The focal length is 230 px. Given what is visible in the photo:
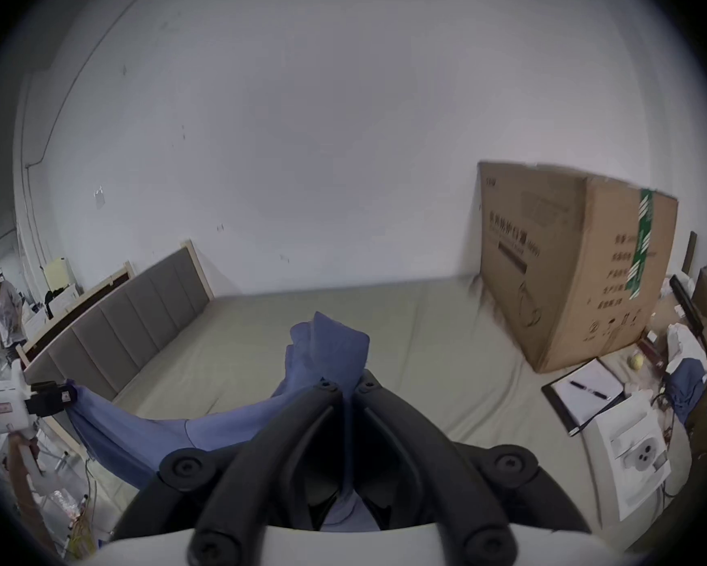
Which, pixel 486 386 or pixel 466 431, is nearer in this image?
pixel 466 431

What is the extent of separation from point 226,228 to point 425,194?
3.186ft

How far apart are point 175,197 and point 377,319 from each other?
1271 mm

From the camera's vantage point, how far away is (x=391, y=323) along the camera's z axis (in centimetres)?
79.3

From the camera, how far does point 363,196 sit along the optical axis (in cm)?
90.3

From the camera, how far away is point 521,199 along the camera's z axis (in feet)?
1.70

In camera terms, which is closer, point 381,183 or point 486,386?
point 486,386

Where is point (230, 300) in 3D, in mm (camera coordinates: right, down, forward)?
(-700, 101, 1188)

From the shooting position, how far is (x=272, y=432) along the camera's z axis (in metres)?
0.06

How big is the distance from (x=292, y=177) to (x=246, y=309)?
2.177ft

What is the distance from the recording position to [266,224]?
3.337 feet

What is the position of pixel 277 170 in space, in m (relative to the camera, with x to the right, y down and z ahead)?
(-0.328, -0.487, 0.888)

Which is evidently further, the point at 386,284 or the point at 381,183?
the point at 386,284

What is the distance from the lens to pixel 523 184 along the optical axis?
48.6 centimetres

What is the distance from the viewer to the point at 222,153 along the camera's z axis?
34.09 inches

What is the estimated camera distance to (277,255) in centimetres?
108.7

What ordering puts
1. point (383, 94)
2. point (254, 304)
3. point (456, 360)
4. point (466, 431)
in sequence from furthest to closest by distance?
point (254, 304) → point (383, 94) → point (456, 360) → point (466, 431)

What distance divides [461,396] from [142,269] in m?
2.12

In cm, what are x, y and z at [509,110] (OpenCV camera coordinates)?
(63.0, -67.3, 60.3)

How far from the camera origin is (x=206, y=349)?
2.643 feet

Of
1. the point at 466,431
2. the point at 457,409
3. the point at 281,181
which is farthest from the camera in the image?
the point at 281,181

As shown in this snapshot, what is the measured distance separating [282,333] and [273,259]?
42.2cm

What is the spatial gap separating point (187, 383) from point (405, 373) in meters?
0.74
